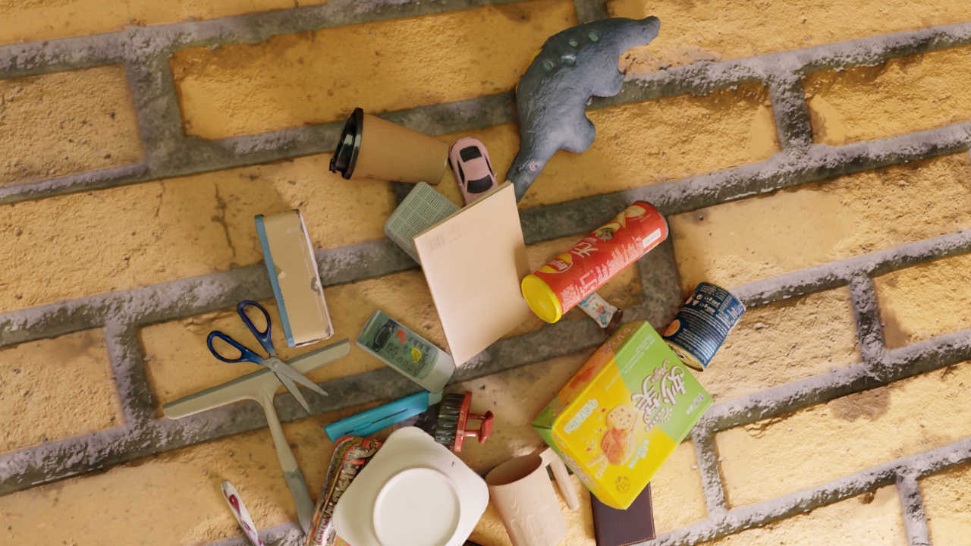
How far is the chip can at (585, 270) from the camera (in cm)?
95.0
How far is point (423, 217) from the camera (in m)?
0.870
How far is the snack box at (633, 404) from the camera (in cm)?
96.0
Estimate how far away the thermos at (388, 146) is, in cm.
90.8
